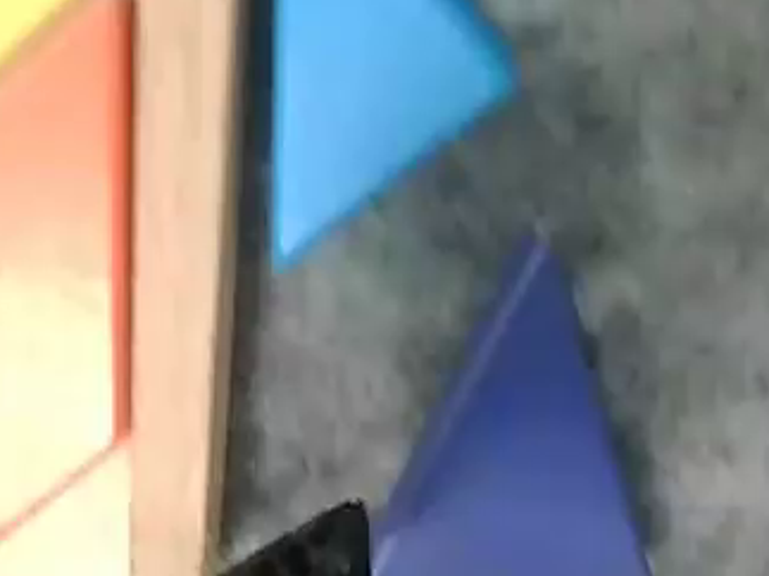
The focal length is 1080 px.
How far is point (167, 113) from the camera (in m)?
0.110
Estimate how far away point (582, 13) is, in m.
0.113
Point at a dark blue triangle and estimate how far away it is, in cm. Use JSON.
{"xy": [508, 477], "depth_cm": 12.6}
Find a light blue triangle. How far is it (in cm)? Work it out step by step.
Position in the image: (353, 58)
Edges: (272, 31), (495, 35)
Size in the image = sqrt((495 - 272)**2 + (35 - 31)**2) = 223 px
True size ~ 2.2 cm
Distance = focal length * true size / size in the image = 1080 * 2.2 / 223 = 10.7 cm
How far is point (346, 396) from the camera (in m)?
0.131
